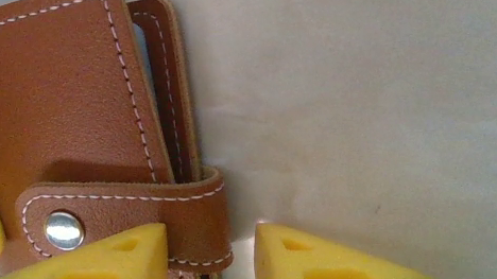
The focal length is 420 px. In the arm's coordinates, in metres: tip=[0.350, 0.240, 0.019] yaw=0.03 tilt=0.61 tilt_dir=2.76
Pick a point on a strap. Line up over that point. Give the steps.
Strap: at (137, 203)
Going straight down, the gripper lands at: (213, 243)
Error right in the image ≈ -0.013 m
Error up in the image ≈ 0.010 m
Image right, in the arm's axes = (cos(yaw), sin(yaw)) = (cos(0.03), sin(0.03)) = (1.000, 0.030)
Image up, in the arm's axes = (-sin(yaw), cos(yaw)) = (-0.030, 1.000)
Move = error right × image right + error up × image up = -0.013 × (1.000, 0.030) + 0.010 × (-0.030, 1.000) = (-0.013, 0.010) m
New position = tip + move = (0.350, 0.240) + (-0.013, 0.010) = (0.337, 0.250) m
Length of the move = √((-0.013)² + 0.010²) = 0.016 m
Already lined up (within 0.02 m)? 0.016 < 0.02, so yes
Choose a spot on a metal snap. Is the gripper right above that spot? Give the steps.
Metal snap: at (63, 228)
Going straight down, the gripper lands at: (213, 243)
Error right in the image ≈ -0.029 m
Error up in the image ≈ 0.003 m
Image right, in the arm's axes = (cos(yaw), sin(yaw)) = (cos(0.03), sin(0.03)) = (1.000, 0.030)
Image up, in the arm's axes = (-sin(yaw), cos(yaw)) = (-0.030, 1.000)
Move = error right × image right + error up × image up = -0.029 × (1.000, 0.030) + 0.003 × (-0.030, 1.000) = (-0.029, 0.002) m
New position = tip + move = (0.350, 0.240) + (-0.029, 0.002) = (0.321, 0.242) m
Length of the move = √((-0.029)² + 0.002²) = 0.029 m
Lined up (within 0.02 m)? 0.029 ≥ 0.02, so no
